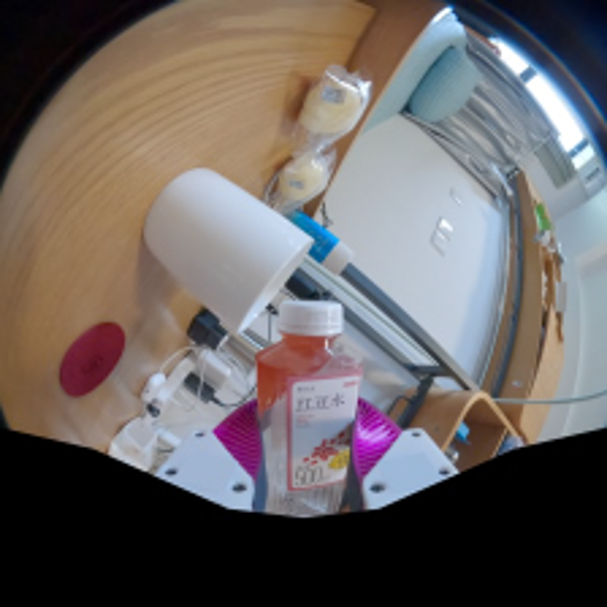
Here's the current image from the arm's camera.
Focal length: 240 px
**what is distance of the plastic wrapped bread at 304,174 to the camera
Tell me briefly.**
In camera coordinates, the plastic wrapped bread at 304,174 has a depth of 21.0 centimeters.

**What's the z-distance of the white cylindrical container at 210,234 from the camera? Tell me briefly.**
The distance from the camera to the white cylindrical container at 210,234 is 10.7 centimeters.

